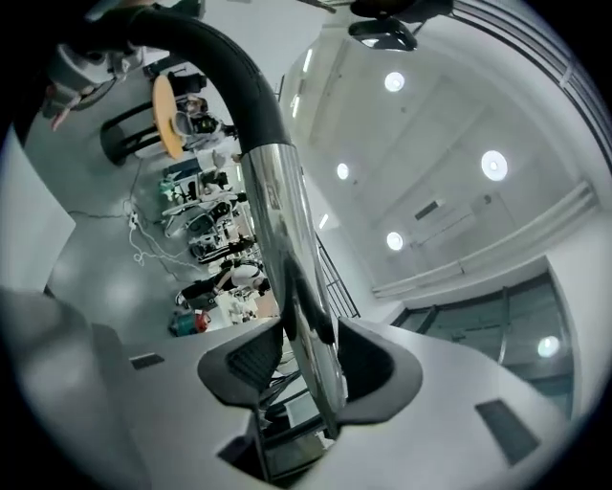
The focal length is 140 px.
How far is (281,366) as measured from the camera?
98.49 inches

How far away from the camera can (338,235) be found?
5828 millimetres

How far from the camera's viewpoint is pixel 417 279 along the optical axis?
3.477 m

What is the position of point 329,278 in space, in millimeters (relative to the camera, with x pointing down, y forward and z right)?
(1046, 4908, 686)

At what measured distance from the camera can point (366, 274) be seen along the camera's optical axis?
5415mm

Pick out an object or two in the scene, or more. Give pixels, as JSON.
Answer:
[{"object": "shiny chrome metal tube", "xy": [286, 250]}]

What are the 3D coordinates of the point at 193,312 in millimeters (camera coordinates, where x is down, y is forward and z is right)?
(854, 1514, -1529)

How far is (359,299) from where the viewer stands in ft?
16.113

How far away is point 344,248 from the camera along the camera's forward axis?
18.555 feet

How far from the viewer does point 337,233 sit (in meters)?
5.843

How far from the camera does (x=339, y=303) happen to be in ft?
15.244
